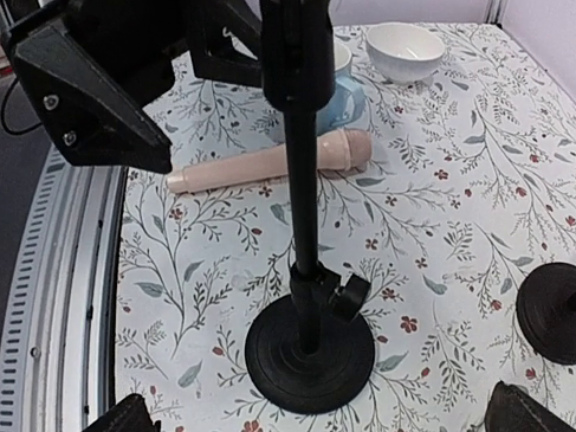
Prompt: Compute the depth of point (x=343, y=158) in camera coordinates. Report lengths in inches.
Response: about 17.1 in

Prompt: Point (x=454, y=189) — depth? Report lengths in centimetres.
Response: about 44.2 cm

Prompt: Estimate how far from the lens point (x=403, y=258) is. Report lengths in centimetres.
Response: about 39.2 cm

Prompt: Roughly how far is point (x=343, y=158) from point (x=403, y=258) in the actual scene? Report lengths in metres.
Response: about 0.127 m

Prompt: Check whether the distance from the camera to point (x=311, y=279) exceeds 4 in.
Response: yep

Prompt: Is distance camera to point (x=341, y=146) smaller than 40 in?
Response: yep

